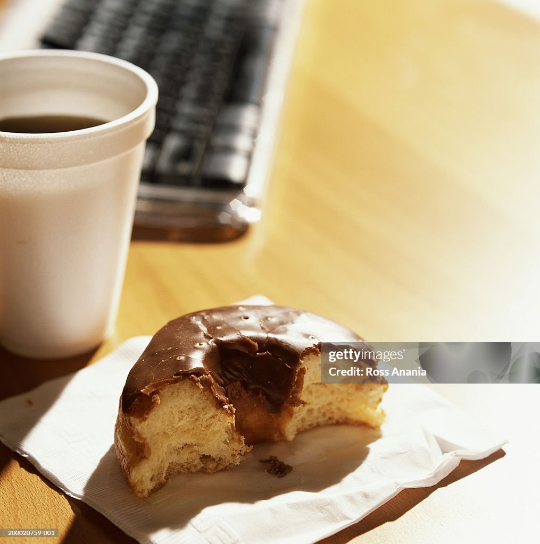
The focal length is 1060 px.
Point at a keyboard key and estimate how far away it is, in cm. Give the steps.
Position in the image: (225, 168)
Edges: (202, 172), (248, 164)
Size in the image = √((248 − 202)² + (172 − 164)²) = 47 px
Physical size ≈ 2.0 cm
Depth = focal length × physical size / size in the image = 1060 × 2.0 / 47 = 45.1 cm
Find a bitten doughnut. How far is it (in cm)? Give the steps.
Position in the image: (230, 390)
Edges: (114, 432), (367, 347)
Size in the image = √((367 − 114)² + (432 − 347)²) = 267 px
Physical size ≈ 8.6 cm
Depth = focal length × physical size / size in the image = 1060 × 8.6 / 267 = 34.1 cm
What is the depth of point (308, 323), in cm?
35.3
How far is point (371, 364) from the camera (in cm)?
35.2
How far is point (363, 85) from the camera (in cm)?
58.7
